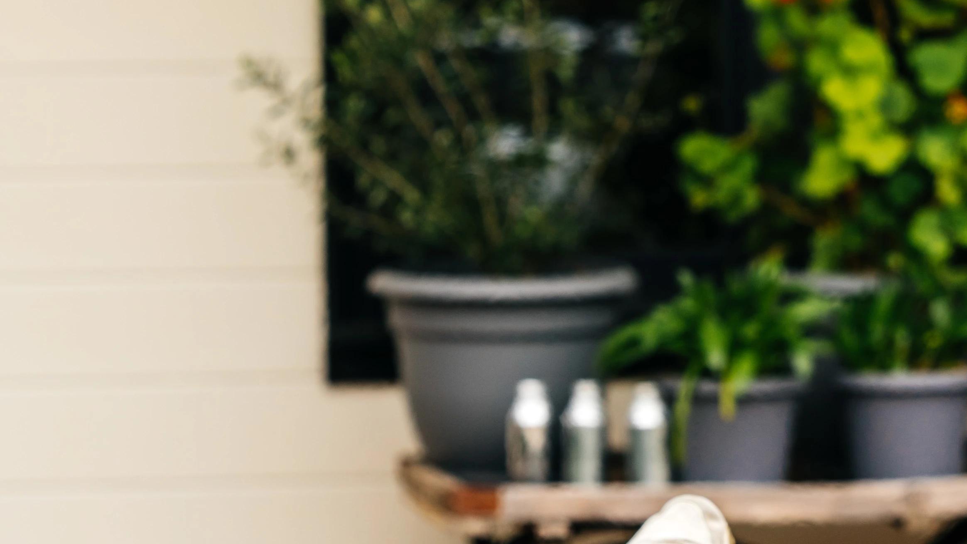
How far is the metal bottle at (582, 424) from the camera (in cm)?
598.8
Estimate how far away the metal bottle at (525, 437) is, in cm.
597.3
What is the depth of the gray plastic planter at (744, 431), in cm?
602.0
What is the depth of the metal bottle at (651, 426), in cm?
600.0
